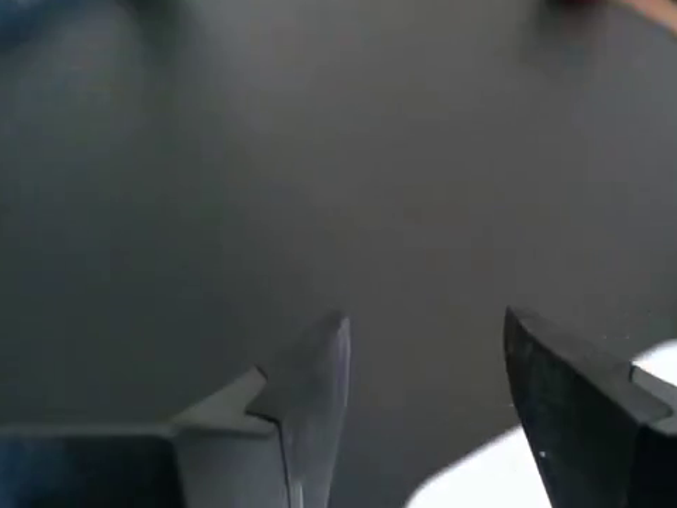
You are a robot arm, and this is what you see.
What's the depth to the spot at (x=336, y=246) in centimeters?
Answer:
30.1 cm
Say which is more distant from the camera: the spot at (x=93, y=337) or the spot at (x=358, y=100).
Answer:
the spot at (x=358, y=100)
I want to know how far the spot at (x=306, y=38) is from the camera. Answer in centimeters.
Answer:
42.1 cm
Which is closest to the camera between the spot at (x=440, y=484) and the spot at (x=86, y=191)?
Answer:
the spot at (x=440, y=484)
What depth does the camera see the spot at (x=336, y=38) at in centimeters?
Answer:
41.1 cm
Straight-line distance, the spot at (x=306, y=38) to the spot at (x=440, y=484) in centimeters?
Answer:
37.8 cm
